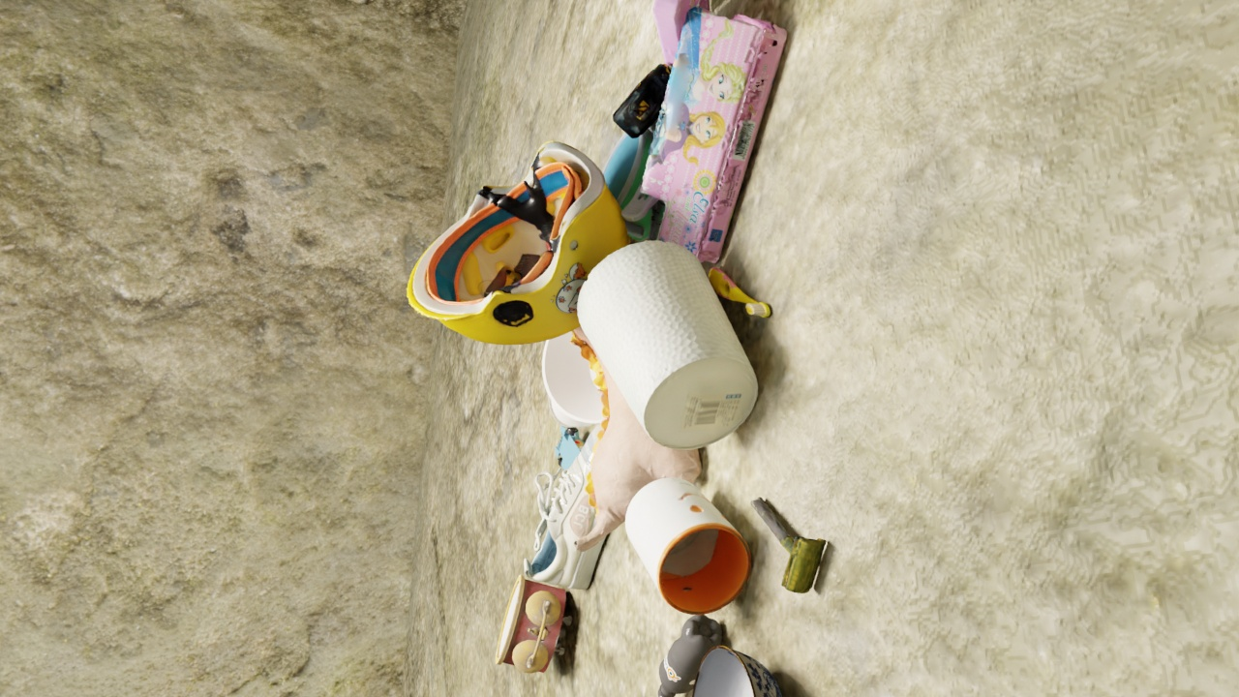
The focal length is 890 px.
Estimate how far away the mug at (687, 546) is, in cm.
77.5
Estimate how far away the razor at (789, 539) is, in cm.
68.5
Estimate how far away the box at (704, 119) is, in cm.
85.0
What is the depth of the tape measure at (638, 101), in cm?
93.8
